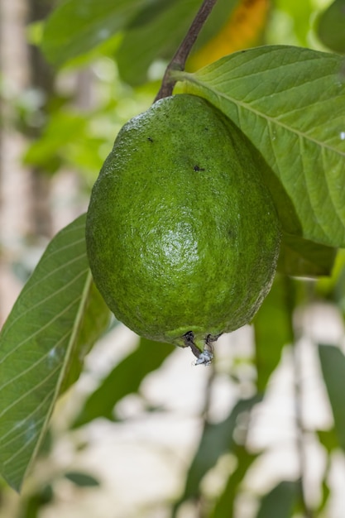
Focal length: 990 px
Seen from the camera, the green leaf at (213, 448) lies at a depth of 59 cm.
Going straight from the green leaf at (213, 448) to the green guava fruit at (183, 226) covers 30 cm.
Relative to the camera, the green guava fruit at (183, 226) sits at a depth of 32 cm.
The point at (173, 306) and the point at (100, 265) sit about 3 cm from each other.
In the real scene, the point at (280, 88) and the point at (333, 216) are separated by 5 cm, point to point.
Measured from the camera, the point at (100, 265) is 33 cm away.
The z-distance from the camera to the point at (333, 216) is 35 cm.
